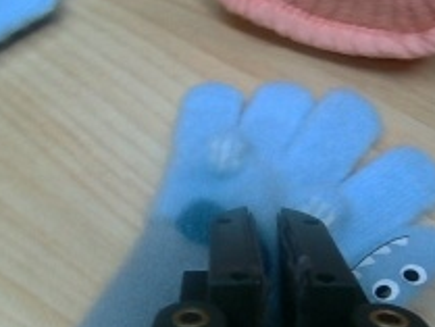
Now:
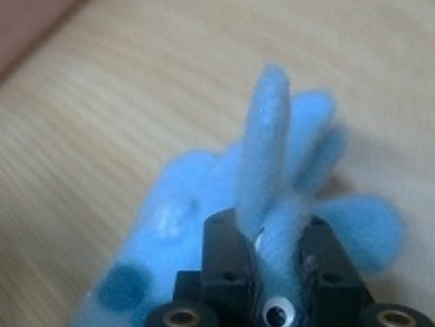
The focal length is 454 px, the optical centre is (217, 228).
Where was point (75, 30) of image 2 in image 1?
out of view
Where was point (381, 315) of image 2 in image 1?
on the gripper
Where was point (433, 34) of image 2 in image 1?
out of view
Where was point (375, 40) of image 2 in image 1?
out of view
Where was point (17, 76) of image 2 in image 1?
out of view
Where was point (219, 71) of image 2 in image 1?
out of view
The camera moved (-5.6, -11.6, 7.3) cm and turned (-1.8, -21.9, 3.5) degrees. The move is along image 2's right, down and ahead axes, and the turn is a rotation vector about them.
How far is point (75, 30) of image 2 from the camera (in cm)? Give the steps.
Match in image 1: out of view, so can't triangulate
Depth ≈ 23.2 cm
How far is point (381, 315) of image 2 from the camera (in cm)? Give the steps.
Match in image 1: it moves with the camera, so can't triangulate
Depth ≈ 7.0 cm
